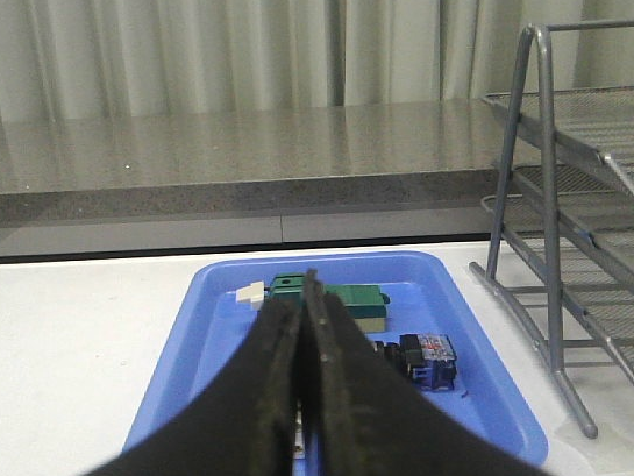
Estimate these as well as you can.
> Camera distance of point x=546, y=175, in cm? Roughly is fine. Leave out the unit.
42
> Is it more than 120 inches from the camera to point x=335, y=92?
No
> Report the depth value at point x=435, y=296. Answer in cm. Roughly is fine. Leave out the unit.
57
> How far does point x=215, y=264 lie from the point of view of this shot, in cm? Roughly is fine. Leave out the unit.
62
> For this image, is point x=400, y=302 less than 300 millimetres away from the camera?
No
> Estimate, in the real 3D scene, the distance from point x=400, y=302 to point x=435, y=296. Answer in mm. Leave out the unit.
39
